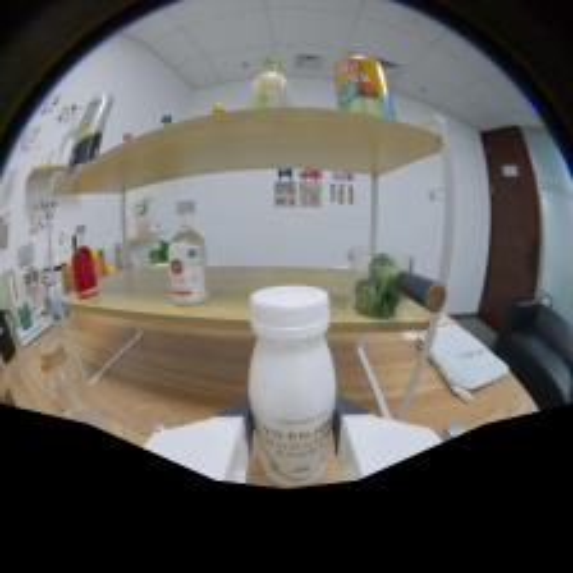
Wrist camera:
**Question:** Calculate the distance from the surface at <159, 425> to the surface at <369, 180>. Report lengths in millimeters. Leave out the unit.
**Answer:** 2165

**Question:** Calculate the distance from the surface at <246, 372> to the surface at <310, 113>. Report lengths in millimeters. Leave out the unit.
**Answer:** 355

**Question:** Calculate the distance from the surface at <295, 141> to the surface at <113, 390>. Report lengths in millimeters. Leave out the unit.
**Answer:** 431

